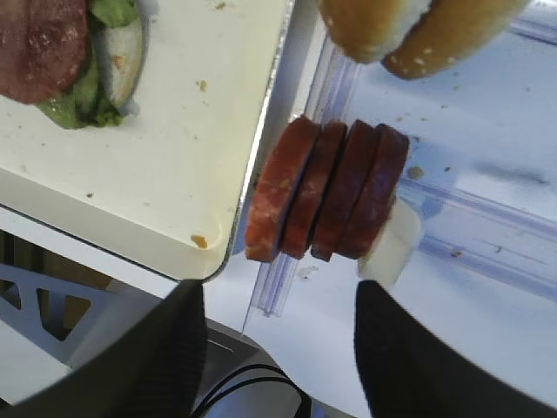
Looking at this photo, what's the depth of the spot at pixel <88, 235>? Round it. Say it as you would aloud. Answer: Twenty-five centimetres.
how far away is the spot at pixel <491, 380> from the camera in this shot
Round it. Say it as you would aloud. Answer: Seven centimetres.
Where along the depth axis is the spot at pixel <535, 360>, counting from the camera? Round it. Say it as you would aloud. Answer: Twenty-two centimetres.
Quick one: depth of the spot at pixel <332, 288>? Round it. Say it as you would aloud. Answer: Twenty-five centimetres.
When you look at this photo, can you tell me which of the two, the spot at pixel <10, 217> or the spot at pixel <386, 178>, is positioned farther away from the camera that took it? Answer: The spot at pixel <10, 217>.
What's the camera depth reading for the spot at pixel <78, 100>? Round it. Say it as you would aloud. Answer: Twenty-three centimetres.
